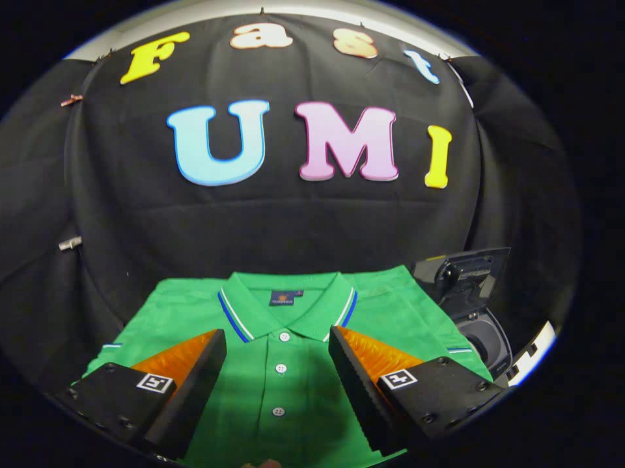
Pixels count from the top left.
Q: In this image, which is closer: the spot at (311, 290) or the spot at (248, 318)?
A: The spot at (248, 318).
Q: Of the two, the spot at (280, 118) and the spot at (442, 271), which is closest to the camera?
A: The spot at (442, 271).
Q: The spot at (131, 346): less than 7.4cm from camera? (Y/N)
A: N.
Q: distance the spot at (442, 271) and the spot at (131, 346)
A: About 50.9cm.
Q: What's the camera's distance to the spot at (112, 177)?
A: About 48.4cm.
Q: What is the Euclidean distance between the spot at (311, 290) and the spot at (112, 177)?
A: About 80.5cm.
